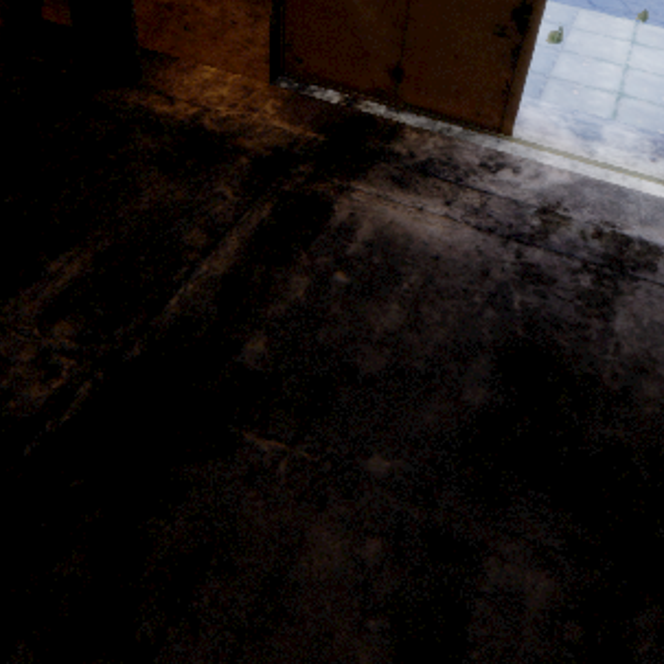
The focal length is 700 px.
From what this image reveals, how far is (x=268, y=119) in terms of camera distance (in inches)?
283

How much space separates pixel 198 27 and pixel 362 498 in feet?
18.7

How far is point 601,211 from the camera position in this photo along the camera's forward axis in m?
6.44

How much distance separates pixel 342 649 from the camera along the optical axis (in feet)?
12.4

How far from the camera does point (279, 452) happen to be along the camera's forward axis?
178 inches

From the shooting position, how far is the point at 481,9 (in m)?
6.43

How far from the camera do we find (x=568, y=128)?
25.9 ft

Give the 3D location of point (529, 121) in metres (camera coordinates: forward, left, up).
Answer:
(7.86, -2.34, 2.51)

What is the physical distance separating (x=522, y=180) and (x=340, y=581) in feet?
14.2

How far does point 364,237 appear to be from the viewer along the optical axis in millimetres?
5966

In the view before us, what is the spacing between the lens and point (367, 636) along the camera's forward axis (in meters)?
3.83

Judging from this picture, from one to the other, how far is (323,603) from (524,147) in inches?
201

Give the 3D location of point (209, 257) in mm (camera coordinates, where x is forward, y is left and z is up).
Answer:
(5682, 964, 640)

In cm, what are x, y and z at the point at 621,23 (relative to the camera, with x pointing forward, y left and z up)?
(1078, -485, 519)

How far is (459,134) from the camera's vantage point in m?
7.23

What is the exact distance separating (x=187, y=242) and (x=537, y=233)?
3.07 m
